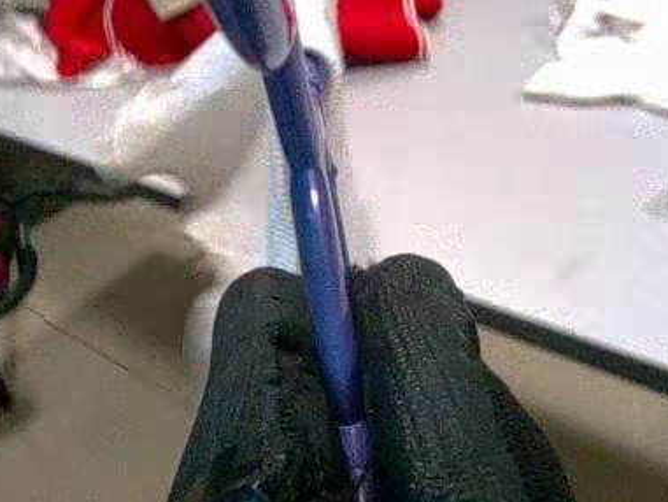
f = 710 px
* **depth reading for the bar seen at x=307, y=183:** 8.2 centimetres
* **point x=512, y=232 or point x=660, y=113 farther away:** Point x=660, y=113
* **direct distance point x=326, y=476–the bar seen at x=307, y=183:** 3.3 centimetres
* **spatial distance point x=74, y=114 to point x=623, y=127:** 43.7 centimetres
